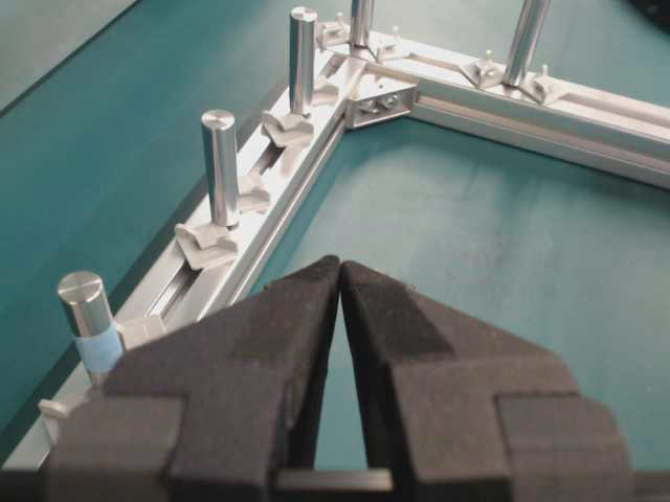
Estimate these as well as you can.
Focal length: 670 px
Query: What's the 3D distance the spot at x=611, y=74 to the spot at x=194, y=129?
Result: 26.2 centimeters
Query: From where this photo was taken, how far away is the spot at x=560, y=288?
Result: 29.5 centimeters
Query: Work out how far the spot at x=611, y=74 is from the camera's viewpoint.
Result: 41.7 centimeters
Query: is the spot at x=92, y=327 more distant from the lens than the spot at x=629, y=265
True or false?
Result: false
Query: Which is further into the scene, the spot at x=571, y=26 or the spot at x=485, y=75?
Result: the spot at x=571, y=26
Query: Does the gap between the lens and the spot at x=194, y=129 exceed 20 centimeters? True or false?
Result: true
Query: Could you tell me how far apart the spot at x=485, y=75 and the spot at x=571, y=26 really are?
Result: 14.3 centimeters
